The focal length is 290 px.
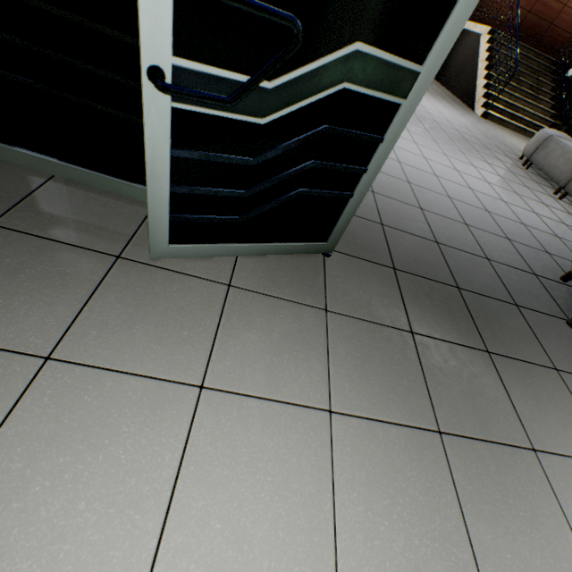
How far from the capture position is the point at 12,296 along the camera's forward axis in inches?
40.4

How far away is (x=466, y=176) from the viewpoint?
3822mm

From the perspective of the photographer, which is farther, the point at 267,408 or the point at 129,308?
the point at 129,308

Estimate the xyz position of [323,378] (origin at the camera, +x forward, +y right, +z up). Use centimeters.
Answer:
(120, 16, -39)

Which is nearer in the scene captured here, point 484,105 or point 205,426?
point 205,426

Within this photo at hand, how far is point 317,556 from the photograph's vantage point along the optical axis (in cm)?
82

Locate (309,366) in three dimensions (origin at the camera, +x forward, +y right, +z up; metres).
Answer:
(1.22, 0.10, -0.34)

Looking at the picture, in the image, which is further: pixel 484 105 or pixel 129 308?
pixel 484 105

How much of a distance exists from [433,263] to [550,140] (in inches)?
200

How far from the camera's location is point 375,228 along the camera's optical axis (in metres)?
2.16

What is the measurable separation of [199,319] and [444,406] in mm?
1161

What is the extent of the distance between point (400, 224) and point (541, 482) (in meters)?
1.74

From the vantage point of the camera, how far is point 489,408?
1.37 meters

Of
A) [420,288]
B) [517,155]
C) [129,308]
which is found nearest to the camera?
[129,308]

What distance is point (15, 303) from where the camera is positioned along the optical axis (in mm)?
1014

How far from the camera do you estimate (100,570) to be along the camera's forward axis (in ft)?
2.24

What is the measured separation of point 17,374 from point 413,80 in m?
1.69

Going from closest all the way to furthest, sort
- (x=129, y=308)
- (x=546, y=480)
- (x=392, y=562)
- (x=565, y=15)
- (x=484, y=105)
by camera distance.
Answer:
(x=392, y=562), (x=129, y=308), (x=546, y=480), (x=484, y=105), (x=565, y=15)

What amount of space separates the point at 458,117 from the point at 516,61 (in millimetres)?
2670

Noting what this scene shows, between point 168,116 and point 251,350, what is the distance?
0.87 meters

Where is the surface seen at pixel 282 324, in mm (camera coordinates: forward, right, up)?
(1313, -14, -179)

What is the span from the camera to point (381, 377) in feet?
4.25

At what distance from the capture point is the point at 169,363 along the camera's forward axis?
41.1 inches
